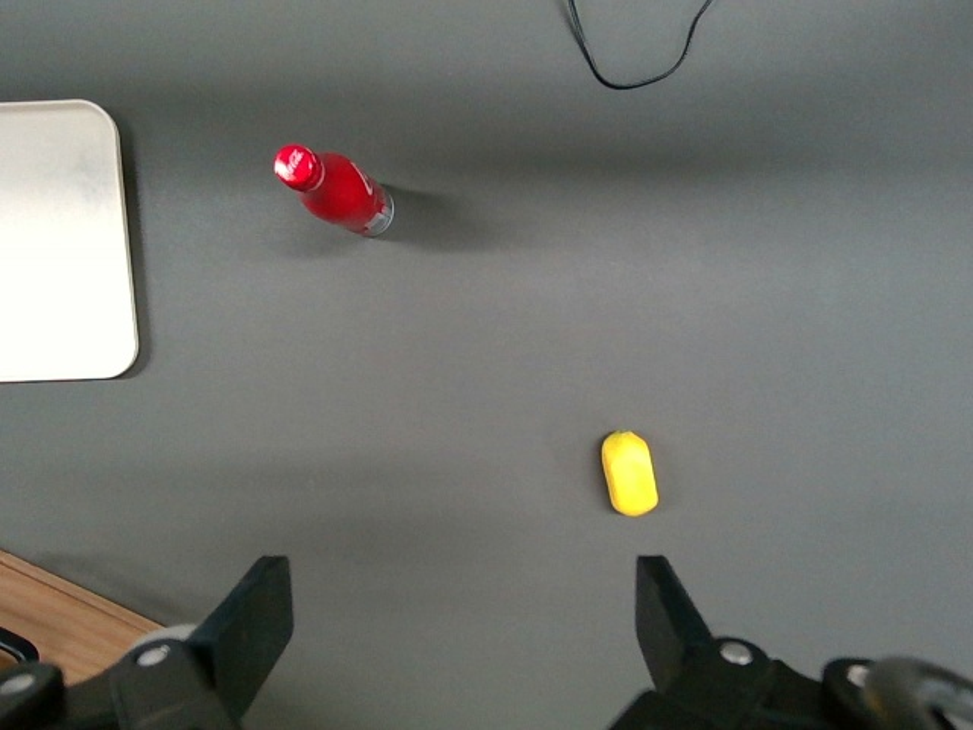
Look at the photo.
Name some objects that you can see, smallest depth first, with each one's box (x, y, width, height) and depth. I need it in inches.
- red bottle: [274, 144, 120, 93], 16.3 in
- yellow block: [602, 432, 56, 85], 21.9 in

